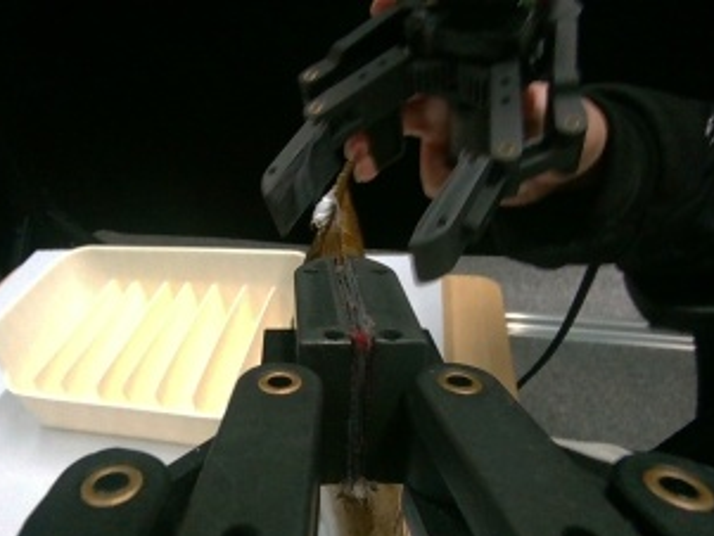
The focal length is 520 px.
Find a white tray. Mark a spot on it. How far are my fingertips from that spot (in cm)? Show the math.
Where the fingertips would meet: pixel (335, 319), depth: about 11.4 cm
White tray: pixel (126, 342), depth: about 39.6 cm
Ahead = object depth - fingertip depth = 39.6 - 11.4 = 28.2 cm
Right of the fingertips: about -13.6 cm
Down from the fingertips: about 3.7 cm
Straight-line distance = sqrt(ahead^2 + right^2 + down^2) = sqrt(28.2^2 + (-13.6)^2 + 3.7^2) = 31.5 cm
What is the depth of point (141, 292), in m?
0.46
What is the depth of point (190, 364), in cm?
39.0
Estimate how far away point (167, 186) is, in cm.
123.2
